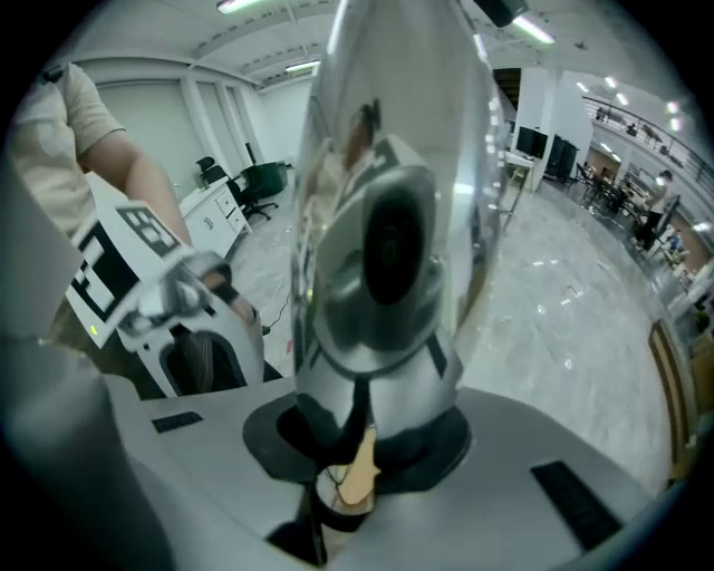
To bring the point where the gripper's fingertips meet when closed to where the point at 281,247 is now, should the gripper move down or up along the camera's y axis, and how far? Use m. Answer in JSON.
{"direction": "up", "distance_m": 0.459}

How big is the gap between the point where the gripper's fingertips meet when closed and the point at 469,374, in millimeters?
1011

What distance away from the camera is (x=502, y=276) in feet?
3.732

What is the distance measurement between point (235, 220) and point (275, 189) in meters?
1.502

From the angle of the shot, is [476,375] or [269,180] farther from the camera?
[269,180]

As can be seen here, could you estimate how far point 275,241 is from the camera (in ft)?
5.782

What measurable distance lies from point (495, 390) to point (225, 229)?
269.6cm

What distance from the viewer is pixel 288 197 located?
8.467 ft

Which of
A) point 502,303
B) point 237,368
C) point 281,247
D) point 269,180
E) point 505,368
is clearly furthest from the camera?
point 269,180

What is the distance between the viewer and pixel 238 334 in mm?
118

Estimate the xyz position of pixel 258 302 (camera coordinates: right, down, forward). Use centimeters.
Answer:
(-80.5, 14.2, 124.6)

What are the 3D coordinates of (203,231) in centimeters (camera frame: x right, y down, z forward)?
(-147.0, -51.6, 123.4)

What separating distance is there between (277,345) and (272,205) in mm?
2439

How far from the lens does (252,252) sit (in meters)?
1.696

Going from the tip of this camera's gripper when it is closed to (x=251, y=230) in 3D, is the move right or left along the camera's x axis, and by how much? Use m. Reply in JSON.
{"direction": "left", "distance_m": 1.445}

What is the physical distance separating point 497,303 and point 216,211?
8.894ft

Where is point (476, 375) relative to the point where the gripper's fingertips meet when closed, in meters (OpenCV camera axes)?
(0.671, 0.448, 0.650)

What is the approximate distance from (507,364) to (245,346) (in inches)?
48.62

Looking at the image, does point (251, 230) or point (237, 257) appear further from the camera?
point (251, 230)

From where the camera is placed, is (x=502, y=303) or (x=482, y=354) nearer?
(x=482, y=354)

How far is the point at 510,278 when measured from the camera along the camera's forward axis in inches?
43.89

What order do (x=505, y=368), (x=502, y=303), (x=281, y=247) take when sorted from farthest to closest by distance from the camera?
(x=281, y=247) → (x=502, y=303) → (x=505, y=368)

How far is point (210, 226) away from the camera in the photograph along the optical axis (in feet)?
4.350

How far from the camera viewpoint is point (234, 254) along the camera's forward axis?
174.3 cm

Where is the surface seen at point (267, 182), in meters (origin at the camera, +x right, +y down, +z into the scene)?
(-1.705, -1.945, 2.663)

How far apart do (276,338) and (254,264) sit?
0.910m

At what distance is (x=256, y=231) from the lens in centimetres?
199.9
